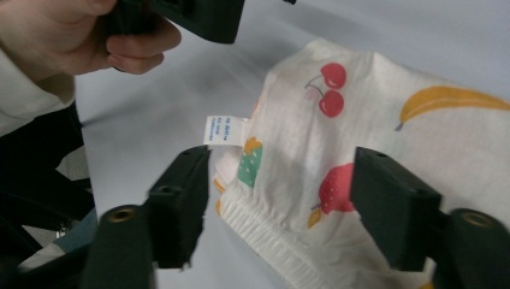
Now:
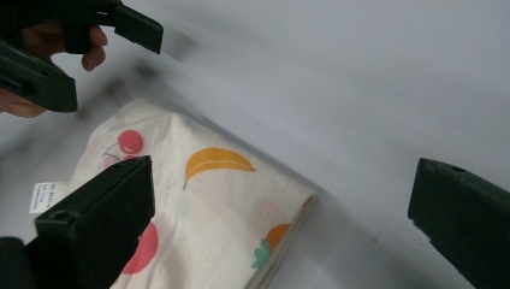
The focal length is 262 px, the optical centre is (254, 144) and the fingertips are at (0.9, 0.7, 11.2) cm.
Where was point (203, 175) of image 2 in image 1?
[437, 113]
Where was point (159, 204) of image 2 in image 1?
[356, 146]
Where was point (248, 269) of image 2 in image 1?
out of view
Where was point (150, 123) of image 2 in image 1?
[355, 58]
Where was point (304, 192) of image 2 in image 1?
out of view
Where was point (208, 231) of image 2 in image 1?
[444, 175]
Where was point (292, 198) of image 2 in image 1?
out of view
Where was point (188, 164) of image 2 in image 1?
[408, 103]
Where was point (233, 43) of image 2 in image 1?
out of view
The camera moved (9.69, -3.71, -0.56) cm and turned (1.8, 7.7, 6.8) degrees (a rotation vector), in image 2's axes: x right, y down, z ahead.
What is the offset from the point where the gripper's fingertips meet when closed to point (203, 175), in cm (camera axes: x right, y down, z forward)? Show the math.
Match in image 1: (437, 113)
Lens distortion: small
Without the rotation = (437, 113) rotated by (-1.8, -7.7, -6.8) degrees = (384, 106)
Shift in x = 384 − 203 = 181 px
Pixels from centre = 384 − 254 = 130 px
Depth = (focal length × move right − pixels from centre × move ahead) ÷ shift = (262 × 9.69 − 130 × (-0.56)) ÷ 181 = (2538.78 − (-72.8)) ÷ 181 = 2611.58 ÷ 181 = 14.4 cm
Right of the camera = (x − centre x) × depth ÷ focal length = (203 − 254) × 14.4 ÷ 262 = -2.8 cm
Down from the camera = (y − centre y) × depth ÷ focal length = (175 − 144) × 14.4 ÷ 262 = 1.7 cm
Offset = (right, down, depth) − fingertips = (-2.8, 1.7, 14.4) − (0.9, 0.7, 11.2) = (-3.7, 1.0, 3.2) cm
Would closing now pinch that exact spot? no
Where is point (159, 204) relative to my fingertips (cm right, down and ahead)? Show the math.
Match in image 1: (356, 146)
Lens distortion: small
Without the rotation = (356, 146) rotated by (-1.8, -7.7, -6.8) degrees = (317, 144)
Shift in x = 317 − 159 = 158 px
Pixels from centre = 317 − 254 = 63 px
Depth = (focal length × move right − pixels from centre × move ahead) ÷ shift = (262 × 9.69 − 63 × (-0.56)) ÷ 158 = (2538.78 − (-35.28)) ÷ 158 = 2574.06 ÷ 158 = 16.3 cm
Right of the camera = (x − centre x) × depth ÷ focal length = (159 − 254) × 16.3 ÷ 262 = -5.9 cm
Down from the camera = (y − centre y) × depth ÷ focal length = (204 − 144) × 16.3 ÷ 262 = 3.7 cm
Offset = (right, down, depth) − fingertips = (-5.9, 3.7, 16.3) − (0.9, 0.7, 11.2) = (-6.8, 3.0, 5.1) cm
Would closing now pinch that exact spot? no
